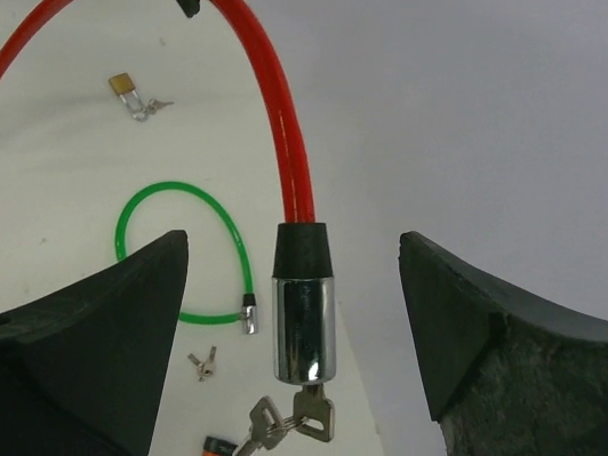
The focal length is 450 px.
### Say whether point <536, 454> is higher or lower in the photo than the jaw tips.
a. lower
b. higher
a.

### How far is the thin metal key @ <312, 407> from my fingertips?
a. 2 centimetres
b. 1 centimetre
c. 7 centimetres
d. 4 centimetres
c.

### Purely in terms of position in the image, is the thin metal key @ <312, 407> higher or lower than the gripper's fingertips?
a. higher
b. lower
b.

